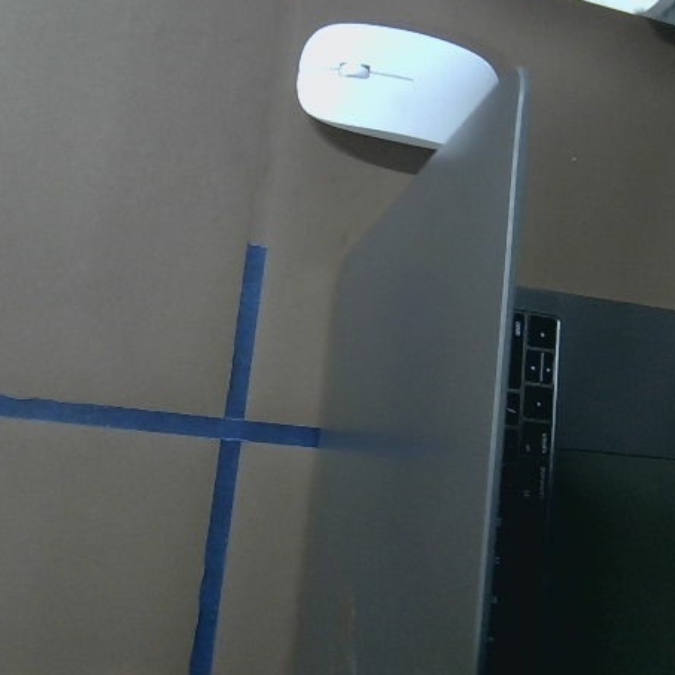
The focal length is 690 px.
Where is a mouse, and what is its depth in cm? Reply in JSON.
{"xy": [373, 79], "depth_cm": 34.7}
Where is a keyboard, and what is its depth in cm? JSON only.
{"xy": [516, 599], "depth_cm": 34.3}
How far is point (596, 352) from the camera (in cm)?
38.1
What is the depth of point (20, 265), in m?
0.32
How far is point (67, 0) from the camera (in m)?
0.34
